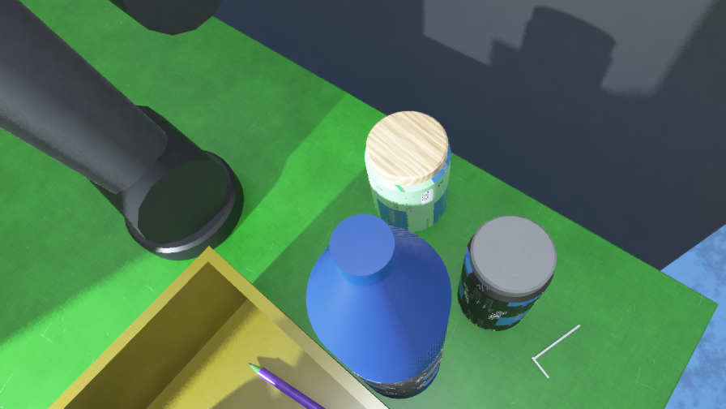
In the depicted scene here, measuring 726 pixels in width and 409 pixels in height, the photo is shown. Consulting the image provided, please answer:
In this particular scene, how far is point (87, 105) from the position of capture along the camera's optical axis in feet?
1.220

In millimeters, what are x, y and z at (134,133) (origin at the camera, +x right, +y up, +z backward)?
(-208, 64, -424)

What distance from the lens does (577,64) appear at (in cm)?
61.1

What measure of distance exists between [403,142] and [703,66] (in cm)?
34.4

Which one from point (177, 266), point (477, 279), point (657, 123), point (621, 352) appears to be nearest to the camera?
point (477, 279)

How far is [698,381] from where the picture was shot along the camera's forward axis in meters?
1.205

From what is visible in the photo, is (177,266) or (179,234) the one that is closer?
(179,234)

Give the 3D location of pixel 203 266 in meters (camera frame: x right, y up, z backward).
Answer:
(-0.146, -0.057, -0.428)

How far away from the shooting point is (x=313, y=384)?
1.580 ft

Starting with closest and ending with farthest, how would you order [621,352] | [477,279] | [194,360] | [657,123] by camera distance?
1. [477,279]
2. [621,352]
3. [194,360]
4. [657,123]

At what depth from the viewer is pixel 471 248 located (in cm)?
38.4

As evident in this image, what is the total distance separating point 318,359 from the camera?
0.378 metres

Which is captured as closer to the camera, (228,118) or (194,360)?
(194,360)

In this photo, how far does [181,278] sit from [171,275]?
0.494ft

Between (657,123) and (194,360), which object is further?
(657,123)

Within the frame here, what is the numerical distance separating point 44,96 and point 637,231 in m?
0.843

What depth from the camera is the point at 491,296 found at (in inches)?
15.10

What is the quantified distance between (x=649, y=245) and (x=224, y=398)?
0.723m

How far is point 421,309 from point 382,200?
0.251 metres

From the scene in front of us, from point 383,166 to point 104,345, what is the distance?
1.247ft

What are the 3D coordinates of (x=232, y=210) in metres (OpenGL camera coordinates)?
(-0.156, -0.007, -0.556)

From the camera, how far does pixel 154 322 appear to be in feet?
1.368

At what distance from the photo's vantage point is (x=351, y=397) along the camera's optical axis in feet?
1.548
